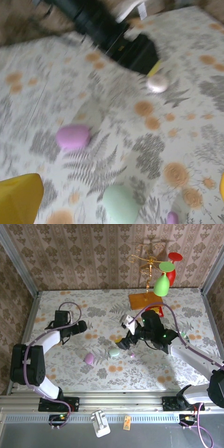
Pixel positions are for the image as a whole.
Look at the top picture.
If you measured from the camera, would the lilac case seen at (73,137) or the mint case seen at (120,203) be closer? the mint case
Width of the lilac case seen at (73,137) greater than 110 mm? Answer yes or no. no
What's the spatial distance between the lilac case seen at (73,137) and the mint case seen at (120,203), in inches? 5.4 in
